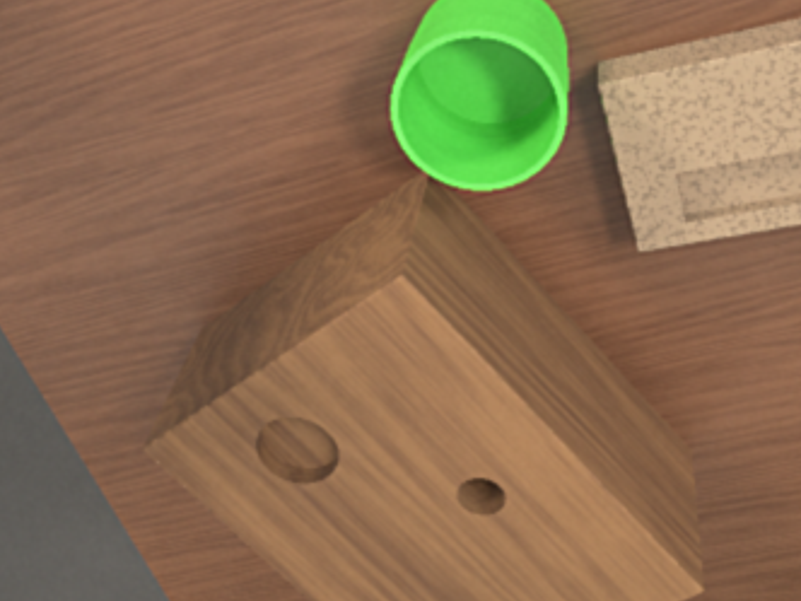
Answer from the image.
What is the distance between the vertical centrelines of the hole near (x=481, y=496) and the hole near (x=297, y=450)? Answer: 52 millimetres
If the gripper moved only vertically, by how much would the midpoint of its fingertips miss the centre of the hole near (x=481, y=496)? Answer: 145 millimetres
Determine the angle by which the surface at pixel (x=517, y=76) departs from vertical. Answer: 90°
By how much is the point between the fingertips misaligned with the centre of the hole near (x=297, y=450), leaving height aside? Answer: 150 millimetres
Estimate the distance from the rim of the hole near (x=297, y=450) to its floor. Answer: 6 millimetres
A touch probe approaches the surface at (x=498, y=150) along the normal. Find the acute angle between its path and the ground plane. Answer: 1°
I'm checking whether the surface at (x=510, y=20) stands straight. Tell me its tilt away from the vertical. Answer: 1°
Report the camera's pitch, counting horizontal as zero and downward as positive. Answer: 55°
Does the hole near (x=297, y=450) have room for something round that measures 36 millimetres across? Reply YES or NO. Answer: NO
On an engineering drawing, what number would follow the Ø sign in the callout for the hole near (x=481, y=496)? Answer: 13 millimetres
